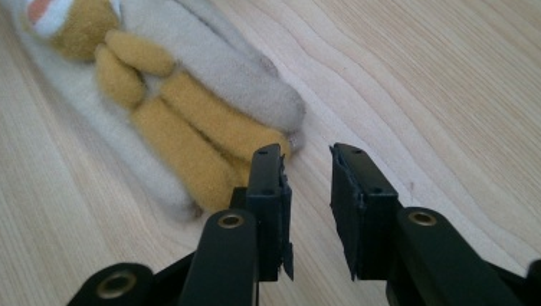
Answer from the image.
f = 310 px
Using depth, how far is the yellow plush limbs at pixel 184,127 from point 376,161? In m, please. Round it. 0.10 m.
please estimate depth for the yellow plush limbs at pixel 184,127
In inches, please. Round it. 6 in.
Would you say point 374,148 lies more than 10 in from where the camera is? No.
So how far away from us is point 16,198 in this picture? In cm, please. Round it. 16 cm.
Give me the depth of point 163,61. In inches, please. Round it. 6 in.
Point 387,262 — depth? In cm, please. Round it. 8 cm.
